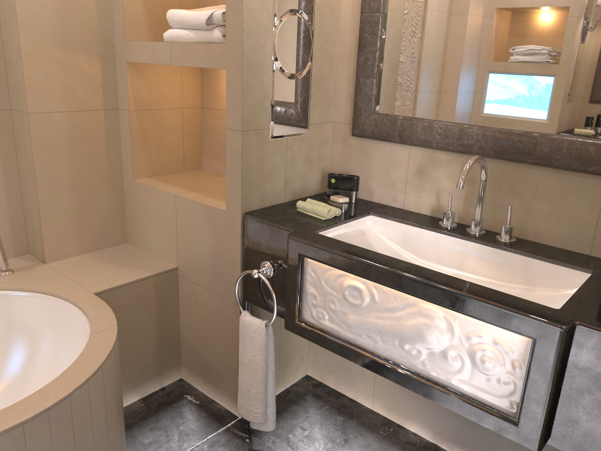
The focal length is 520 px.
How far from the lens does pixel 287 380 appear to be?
89.5 inches

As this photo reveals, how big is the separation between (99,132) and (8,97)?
346 mm

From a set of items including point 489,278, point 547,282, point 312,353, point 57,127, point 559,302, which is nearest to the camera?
point 559,302

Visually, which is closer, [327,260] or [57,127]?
[327,260]

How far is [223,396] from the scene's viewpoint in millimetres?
2122

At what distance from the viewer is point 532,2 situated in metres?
1.51

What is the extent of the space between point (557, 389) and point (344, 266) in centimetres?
61

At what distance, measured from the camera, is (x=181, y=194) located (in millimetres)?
2053

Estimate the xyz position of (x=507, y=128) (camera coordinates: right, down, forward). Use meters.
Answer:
(0.65, -0.30, 1.62)

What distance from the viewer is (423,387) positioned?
1.40m

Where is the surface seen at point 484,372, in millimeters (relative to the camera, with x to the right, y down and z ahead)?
(456, 365, 1291)

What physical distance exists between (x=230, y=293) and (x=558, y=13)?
1.39 meters

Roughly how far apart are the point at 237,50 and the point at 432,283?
3.12 ft

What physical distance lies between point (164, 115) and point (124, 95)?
0.20 m

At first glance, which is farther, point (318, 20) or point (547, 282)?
point (318, 20)

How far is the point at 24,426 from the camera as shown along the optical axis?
123 centimetres

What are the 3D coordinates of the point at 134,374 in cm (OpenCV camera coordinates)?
(-67, 61, 211)

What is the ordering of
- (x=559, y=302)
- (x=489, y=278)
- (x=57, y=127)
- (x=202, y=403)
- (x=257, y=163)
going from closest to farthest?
(x=559, y=302) → (x=489, y=278) → (x=257, y=163) → (x=57, y=127) → (x=202, y=403)

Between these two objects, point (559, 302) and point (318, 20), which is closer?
point (559, 302)

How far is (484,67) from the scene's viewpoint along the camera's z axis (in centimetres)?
163

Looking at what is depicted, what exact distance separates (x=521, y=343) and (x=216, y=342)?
122 centimetres

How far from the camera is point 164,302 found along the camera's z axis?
213 cm

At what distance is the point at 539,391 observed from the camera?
3.89 ft
